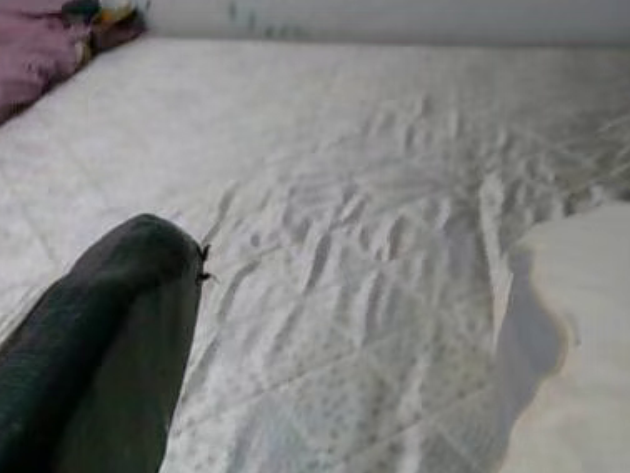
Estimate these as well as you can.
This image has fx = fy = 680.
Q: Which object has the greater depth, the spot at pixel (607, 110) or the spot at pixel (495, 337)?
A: The spot at pixel (607, 110) lies farther out.
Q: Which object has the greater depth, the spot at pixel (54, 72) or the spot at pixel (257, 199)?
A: The spot at pixel (54, 72) lies farther out.
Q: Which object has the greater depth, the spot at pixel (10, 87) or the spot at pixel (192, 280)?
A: The spot at pixel (10, 87) lies farther out.
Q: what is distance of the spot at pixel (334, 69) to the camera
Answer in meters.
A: I'd estimate 1.267 metres.
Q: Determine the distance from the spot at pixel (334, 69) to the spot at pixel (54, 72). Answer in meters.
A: It comes to 0.512 metres.
